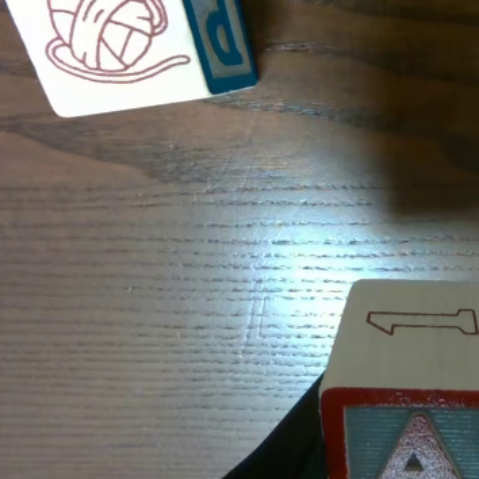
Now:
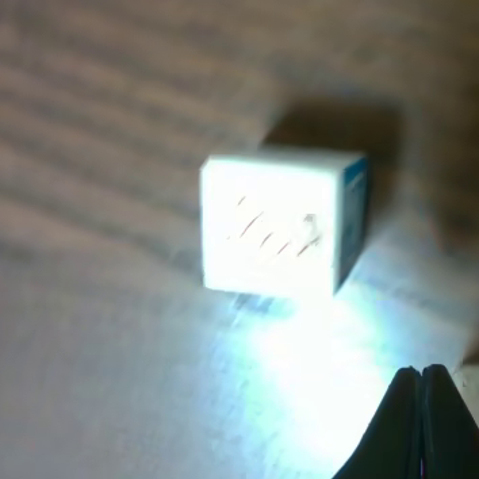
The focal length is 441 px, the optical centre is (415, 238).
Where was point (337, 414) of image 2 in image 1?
[293, 275]
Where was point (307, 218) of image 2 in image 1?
out of view
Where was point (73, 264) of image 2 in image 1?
out of view
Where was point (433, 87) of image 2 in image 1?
out of view
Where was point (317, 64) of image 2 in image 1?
out of view
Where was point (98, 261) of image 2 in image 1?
out of view
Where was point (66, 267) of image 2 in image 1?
out of view
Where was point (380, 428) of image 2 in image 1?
on the gripper
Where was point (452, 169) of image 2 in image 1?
out of view
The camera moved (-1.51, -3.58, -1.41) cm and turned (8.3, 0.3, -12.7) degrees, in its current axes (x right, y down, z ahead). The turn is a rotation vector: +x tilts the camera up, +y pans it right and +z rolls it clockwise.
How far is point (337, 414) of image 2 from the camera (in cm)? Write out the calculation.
Same point in image 1: (293, 275)
Lens distortion: small
With the camera's turn undone = (293, 275) rotated by (-8.3, -0.3, 12.7) degrees = (276, 311)
Disparity in y = 311 − 414 = -103 px
Pixels from centre = 311 − 238 = 73 px
Depth = (focal length × move down − pixels from centre × move ahead) ÷ disparity = (441 × (-3.58) − 73 × (-1.41)) ÷ (-103) = (-1578.78 − (-102.93)) ÷ (-103) = -1475.85 ÷ (-103) = 14.3 cm
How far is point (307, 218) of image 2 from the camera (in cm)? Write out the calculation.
Same point in image 1: out of view, so can't triangulate
Depth by eye ≈ 9.4 cm
